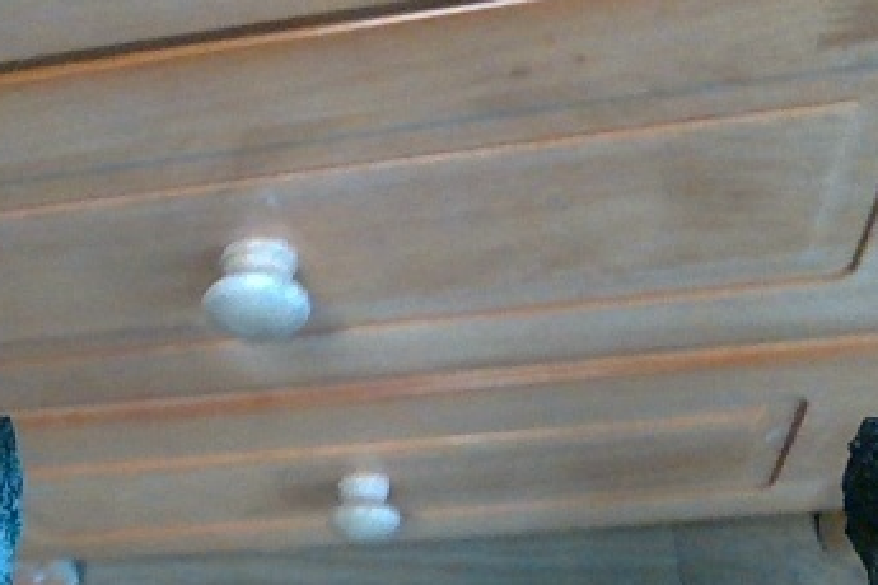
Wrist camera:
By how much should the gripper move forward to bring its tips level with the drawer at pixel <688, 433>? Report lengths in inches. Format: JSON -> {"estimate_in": 6.9}
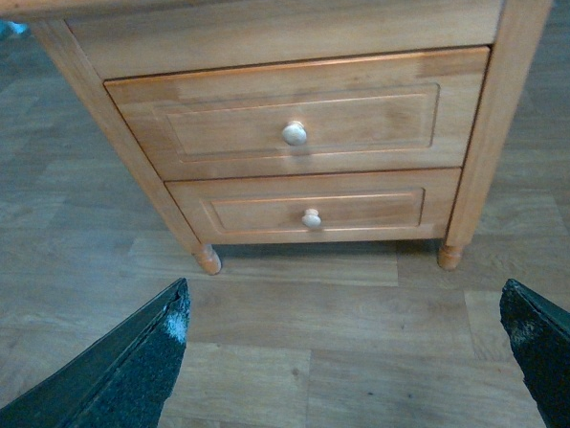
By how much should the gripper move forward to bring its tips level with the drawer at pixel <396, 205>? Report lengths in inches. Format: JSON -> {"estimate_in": 14.4}
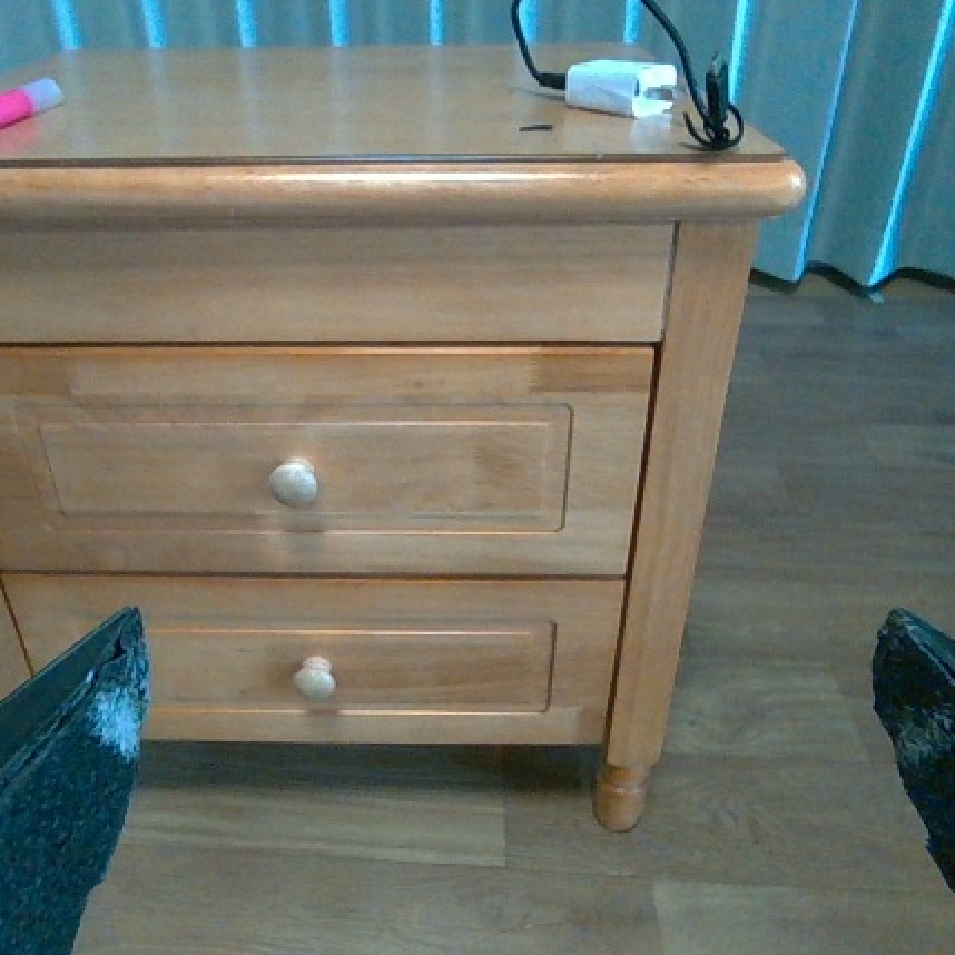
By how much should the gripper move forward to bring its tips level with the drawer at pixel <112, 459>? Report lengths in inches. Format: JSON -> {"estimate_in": 13.3}
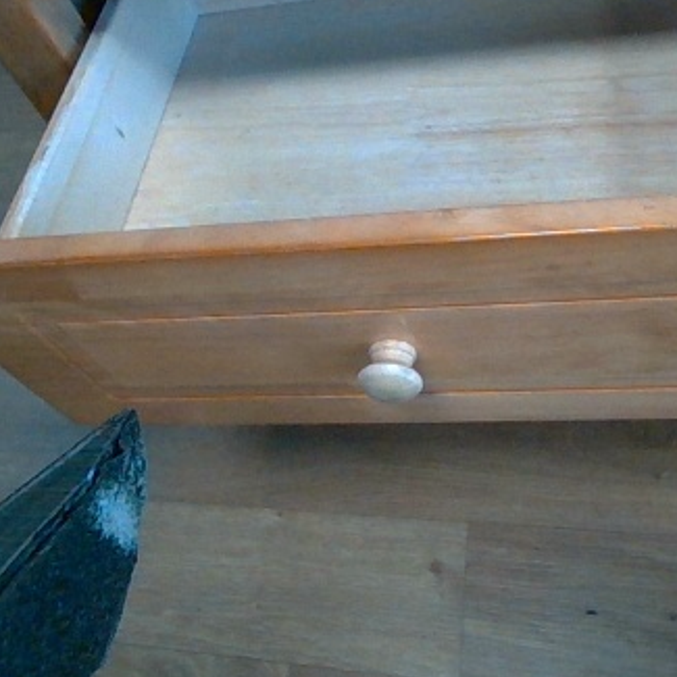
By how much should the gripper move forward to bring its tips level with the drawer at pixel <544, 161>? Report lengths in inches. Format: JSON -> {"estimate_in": 12.1}
